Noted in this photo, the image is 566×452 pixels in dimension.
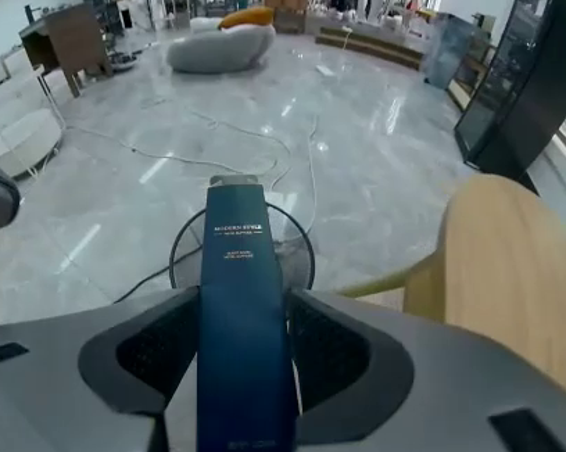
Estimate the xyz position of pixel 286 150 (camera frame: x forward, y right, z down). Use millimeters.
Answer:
(868, 21, -324)

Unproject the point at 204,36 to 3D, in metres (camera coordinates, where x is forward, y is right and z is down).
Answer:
(0.969, -0.479, -1.241)

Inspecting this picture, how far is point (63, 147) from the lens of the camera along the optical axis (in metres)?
0.717

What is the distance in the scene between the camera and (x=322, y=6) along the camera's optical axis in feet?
10.201

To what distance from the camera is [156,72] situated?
4.138ft

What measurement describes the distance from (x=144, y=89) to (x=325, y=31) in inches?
101.35

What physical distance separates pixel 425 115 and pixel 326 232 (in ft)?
4.414

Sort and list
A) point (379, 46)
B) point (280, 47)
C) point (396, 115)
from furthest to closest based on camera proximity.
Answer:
point (379, 46)
point (280, 47)
point (396, 115)

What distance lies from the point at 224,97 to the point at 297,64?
939 mm

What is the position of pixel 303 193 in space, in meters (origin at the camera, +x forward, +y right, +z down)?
(0.754, 0.074, -0.116)

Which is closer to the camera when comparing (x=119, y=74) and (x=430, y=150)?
(x=430, y=150)

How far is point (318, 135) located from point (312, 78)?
2.640 ft

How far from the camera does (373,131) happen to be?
1.050 metres

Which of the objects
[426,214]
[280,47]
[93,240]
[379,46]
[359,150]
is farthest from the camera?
[379,46]

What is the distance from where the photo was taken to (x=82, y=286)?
45.8cm

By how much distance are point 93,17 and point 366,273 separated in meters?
2.451

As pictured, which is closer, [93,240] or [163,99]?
[93,240]

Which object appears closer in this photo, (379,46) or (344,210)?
(344,210)

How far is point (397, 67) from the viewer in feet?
6.405

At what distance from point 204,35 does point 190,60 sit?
235mm

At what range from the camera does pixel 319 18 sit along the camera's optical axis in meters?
2.270

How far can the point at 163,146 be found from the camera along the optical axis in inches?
31.34

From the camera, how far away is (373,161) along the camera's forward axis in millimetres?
906
